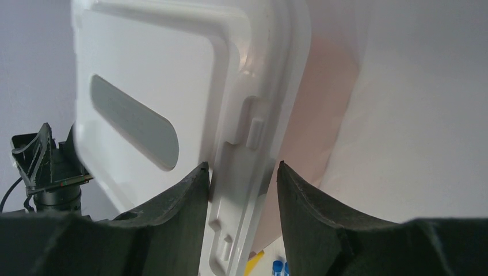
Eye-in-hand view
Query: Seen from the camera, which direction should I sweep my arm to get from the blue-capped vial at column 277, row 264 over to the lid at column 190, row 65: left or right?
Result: left
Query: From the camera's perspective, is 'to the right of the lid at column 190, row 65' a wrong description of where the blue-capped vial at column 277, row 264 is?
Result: no
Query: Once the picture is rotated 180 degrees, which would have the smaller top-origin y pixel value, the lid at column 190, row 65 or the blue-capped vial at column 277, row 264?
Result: the blue-capped vial
